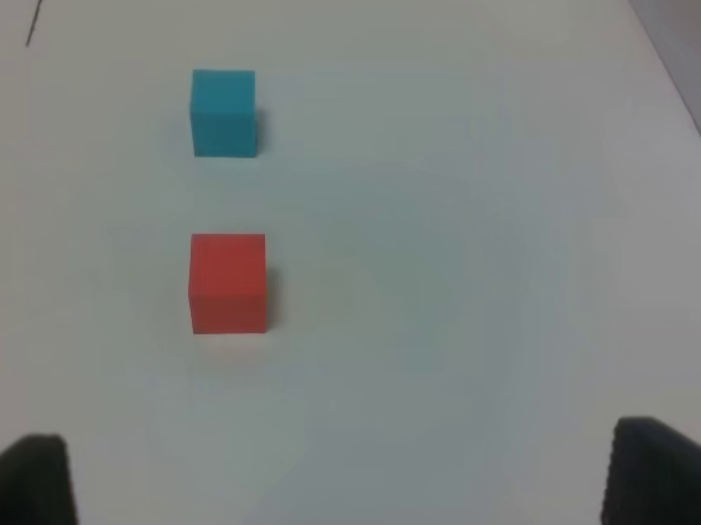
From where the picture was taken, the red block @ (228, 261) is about 16in away.
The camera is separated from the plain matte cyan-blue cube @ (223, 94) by 19in.
